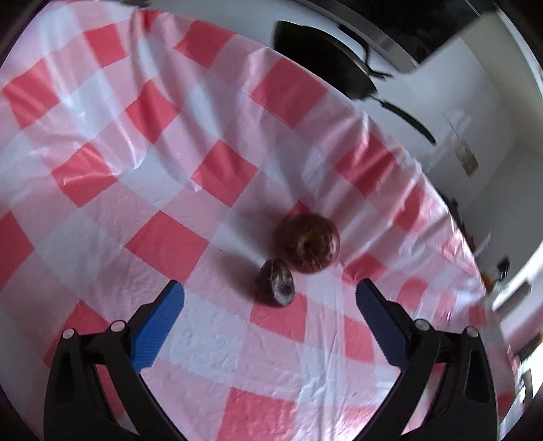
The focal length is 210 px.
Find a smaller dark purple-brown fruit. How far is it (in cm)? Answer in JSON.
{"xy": [275, 283], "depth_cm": 15.9}
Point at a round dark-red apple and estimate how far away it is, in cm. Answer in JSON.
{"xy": [307, 243], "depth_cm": 19.4}
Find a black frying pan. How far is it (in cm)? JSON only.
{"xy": [322, 61], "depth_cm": 32.8}
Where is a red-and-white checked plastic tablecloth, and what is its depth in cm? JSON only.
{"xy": [170, 237], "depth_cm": 16.1}
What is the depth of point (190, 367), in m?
0.101
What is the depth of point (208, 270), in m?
0.163
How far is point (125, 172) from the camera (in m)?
0.169
